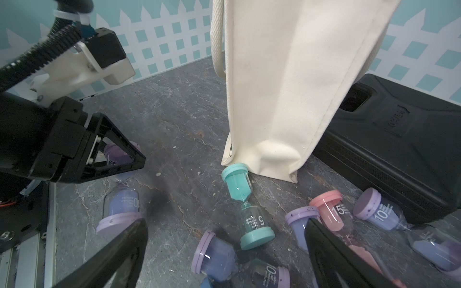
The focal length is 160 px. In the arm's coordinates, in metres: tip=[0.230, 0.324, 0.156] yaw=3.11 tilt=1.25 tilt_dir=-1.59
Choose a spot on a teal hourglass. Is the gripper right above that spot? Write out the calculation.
Teal hourglass: at (245, 207)
Spot straight below the gripper: (230, 269)
Offset right in the image ≈ 0.021 m
Offset up in the image ≈ 0.064 m
Image right, in the arm's axes = (cos(yaw), sin(yaw)) = (cos(3.11), sin(3.11)) = (-1.000, 0.032)
Image up, in the arm's axes = (-sin(yaw), cos(yaw)) = (-0.032, -1.000)
Move = offset right * image right + offset up * image up = 0.021 * (-1.000, 0.032) + 0.064 * (-0.032, -1.000) = (-0.023, -0.063) m
New position = tip + move = (0.230, 0.324) + (-0.023, -0.063) = (0.207, 0.261) m
Distance to move = sqrt((-0.023)^2 + (-0.063)^2) = 0.067 m
Lined up (within 0.02 m)? 0.067 >= 0.02, so no
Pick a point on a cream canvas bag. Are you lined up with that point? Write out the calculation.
Cream canvas bag: at (287, 87)
Spot straight below the gripper: (230, 269)
Offset right in the image ≈ 0.067 m
Offset up in the image ≈ 0.137 m
Image right, in the arm's axes = (cos(yaw), sin(yaw)) = (cos(3.11), sin(3.11)) = (-1.000, 0.032)
Image up, in the arm's axes = (-sin(yaw), cos(yaw)) = (-0.032, -1.000)
Move = offset right * image right + offset up * image up = 0.067 * (-1.000, 0.032) + 0.137 * (-0.032, -1.000) = (-0.071, -0.135) m
New position = tip + move = (0.230, 0.324) + (-0.071, -0.135) = (0.159, 0.189) m
Distance to move = sqrt((-0.071)^2 + (-0.135)^2) = 0.153 m
Lined up (within 0.02 m)? 0.153 >= 0.02, so no
